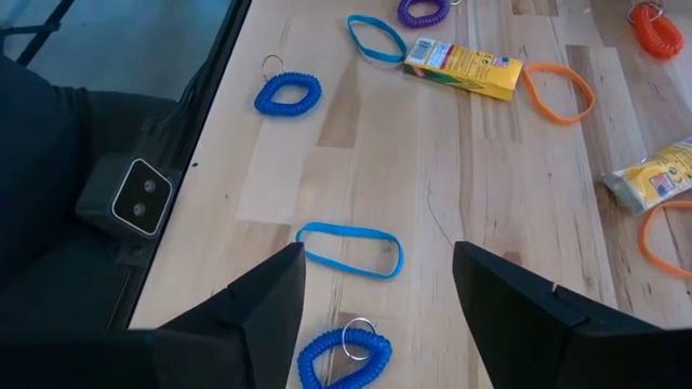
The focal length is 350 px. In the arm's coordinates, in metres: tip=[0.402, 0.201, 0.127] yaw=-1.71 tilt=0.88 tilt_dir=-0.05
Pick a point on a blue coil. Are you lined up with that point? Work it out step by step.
Blue coil: pixel (346, 357)
Where the gripper would land if lowered straight down: (393, 324)
Gap right in the picture ≈ -0.030 m
Gap up in the picture ≈ -0.018 m
Picture right, in the arm's axes = (cos(yaw), sin(yaw)) = (cos(-1.71), sin(-1.71)) = (-0.139, -0.990)
Picture up, in the arm's axes = (-sin(yaw), cos(yaw)) = (0.990, -0.139)
Move = gap right × picture right + gap up × picture up = -0.030 × (-0.139, -0.990) + (-0.018) × (0.990, -0.139) = (-0.014, 0.032) m
Target = tip + move = (0.402, 0.201) + (-0.014, 0.032) = (0.388, 0.233) m
Distance to move = √((-0.014)² + 0.032²) = 0.035 m
Lined up (within 0.02 m)? 0.035 ≥ 0.02, so no
